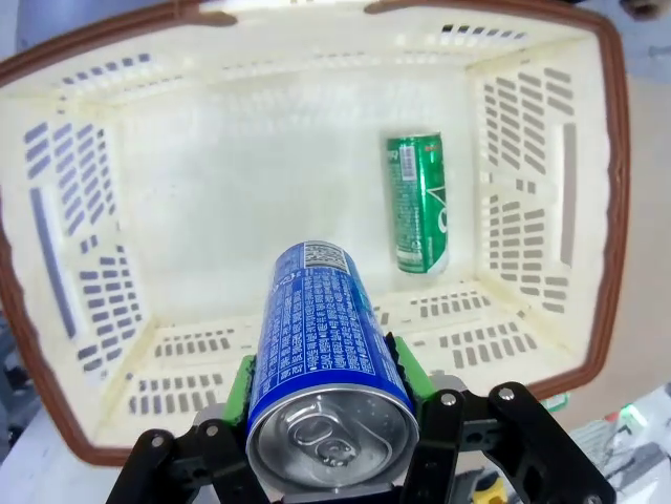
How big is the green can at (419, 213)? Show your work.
Real size ≈ 12.4 cm
Endpoints: (413, 136), (425, 272)
Size in the image = √((425 - 413)² + (272 - 136)²) = 137 px
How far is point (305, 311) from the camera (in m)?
0.138
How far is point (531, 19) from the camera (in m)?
0.159
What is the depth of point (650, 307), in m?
0.493
